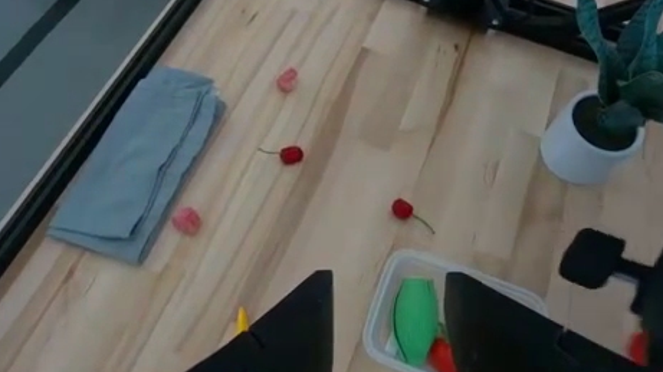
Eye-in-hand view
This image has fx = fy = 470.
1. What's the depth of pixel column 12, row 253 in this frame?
Approximately 0.516m.
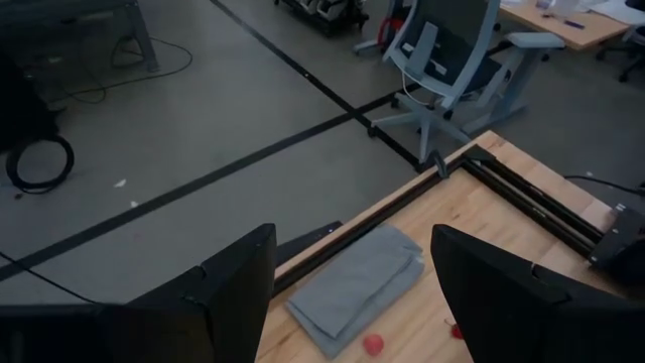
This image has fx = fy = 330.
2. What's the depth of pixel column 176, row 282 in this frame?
Approximately 0.066m.
